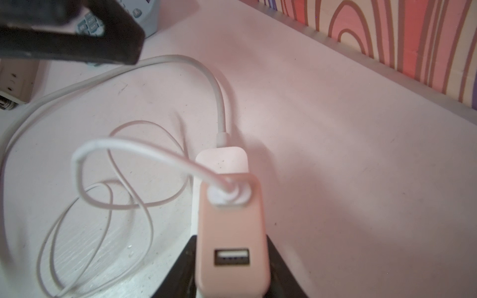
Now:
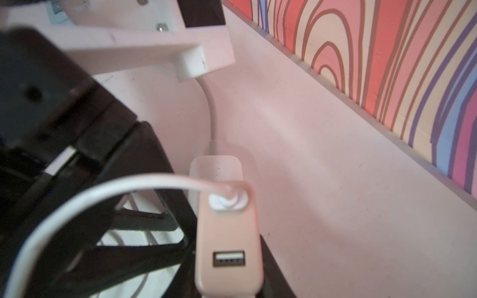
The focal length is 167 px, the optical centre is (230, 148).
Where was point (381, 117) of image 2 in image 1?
[427, 78]
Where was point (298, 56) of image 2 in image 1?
[312, 28]
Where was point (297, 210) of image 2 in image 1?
[313, 198]
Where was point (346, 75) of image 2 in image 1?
[372, 36]
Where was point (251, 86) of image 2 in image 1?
[257, 69]
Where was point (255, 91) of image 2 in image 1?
[261, 75]
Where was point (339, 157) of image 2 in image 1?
[366, 134]
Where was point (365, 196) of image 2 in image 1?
[402, 177]
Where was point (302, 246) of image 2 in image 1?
[320, 238]
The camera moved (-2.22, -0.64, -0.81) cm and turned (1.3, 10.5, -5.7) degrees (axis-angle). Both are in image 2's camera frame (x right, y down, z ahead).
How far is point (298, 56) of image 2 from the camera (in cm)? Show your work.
In image 1: (312, 28)
Lens distortion: small, but non-square pixels can throw off triangulation
Depth: about 25.7 cm
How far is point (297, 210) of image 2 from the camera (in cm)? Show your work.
In image 1: (313, 198)
Lens distortion: small
Without the rotation = (313, 198) rotated by (-1.3, -10.5, 5.7) degrees = (273, 205)
Parallax in x = 273 - 297 = -24 px
Pixels from centre = 273 - 230 = 43 px
Depth = (focal length * move right - pixels from centre * move ahead) / parallax = (167 * (-2.22) - 43 * (-0.81)) / (-24) = (-370.74 - (-34.83)) / (-24) = -335.91 / (-24) = 14.0 cm
